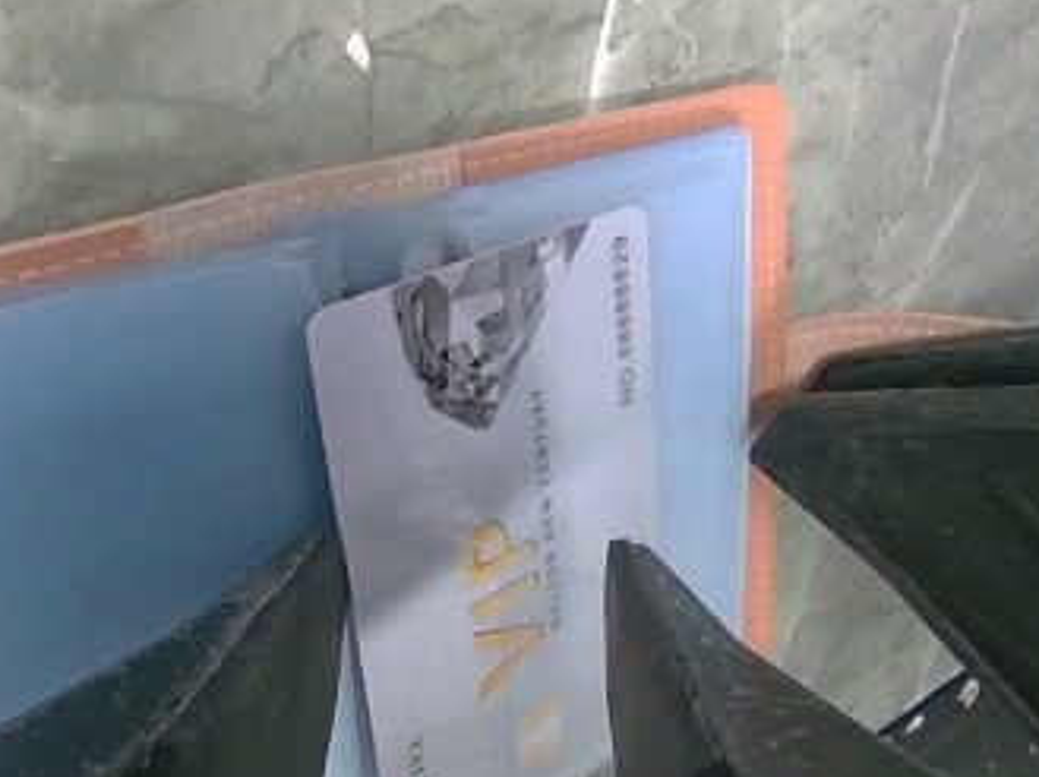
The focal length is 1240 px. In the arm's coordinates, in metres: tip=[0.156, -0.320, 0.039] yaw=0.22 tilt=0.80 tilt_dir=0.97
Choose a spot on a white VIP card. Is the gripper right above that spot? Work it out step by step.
White VIP card: at (484, 383)
Going straight down, the gripper lands at: (453, 528)
Offset right in the picture: about 0.005 m
Offset up in the picture: about 0.018 m
Picture right, in the arm's axes = (cos(yaw), sin(yaw)) = (cos(0.22), sin(0.22)) = (0.976, 0.218)
Picture up, in the arm's axes = (-sin(yaw), cos(yaw)) = (-0.218, 0.976)
Move = offset right * picture right + offset up * picture up = 0.005 * (0.976, 0.218) + 0.018 * (-0.218, 0.976) = (0.001, 0.019) m
Goal = tip + move = (0.156, -0.320) + (0.001, 0.019) = (0.157, -0.301) m
Distance to move = sqrt(0.001^2 + 0.019^2) = 0.019 m
Lined up (within 0.02 m)? 0.019 < 0.02, so yes
